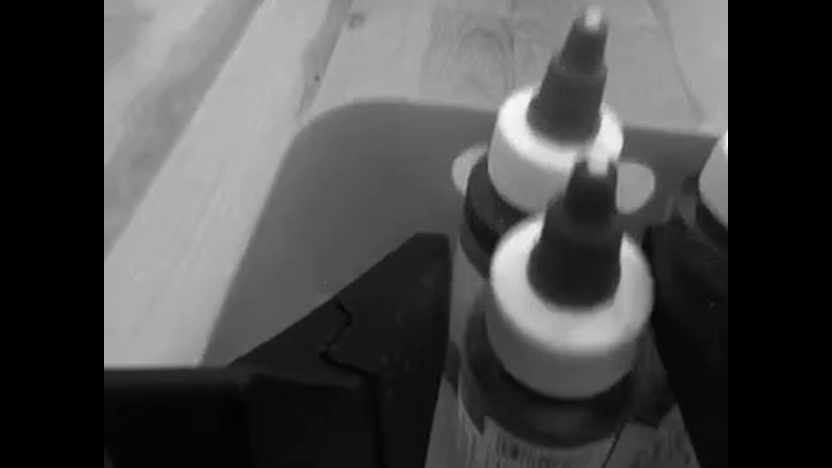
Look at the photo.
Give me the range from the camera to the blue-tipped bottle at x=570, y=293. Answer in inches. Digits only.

3.6

